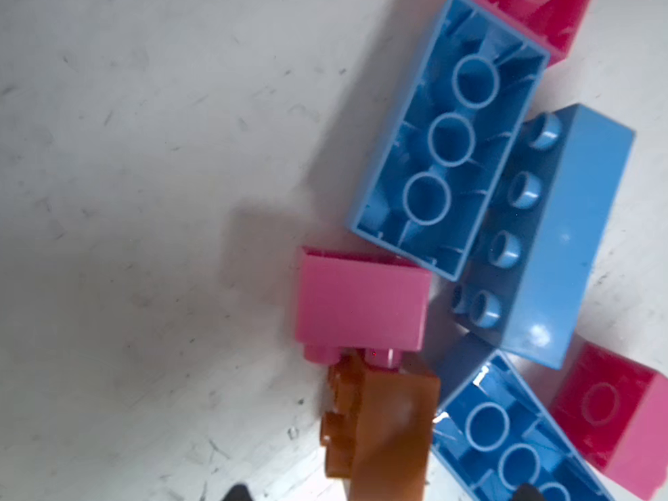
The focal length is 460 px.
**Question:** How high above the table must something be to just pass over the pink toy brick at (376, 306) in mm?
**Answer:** ~31 millimeters

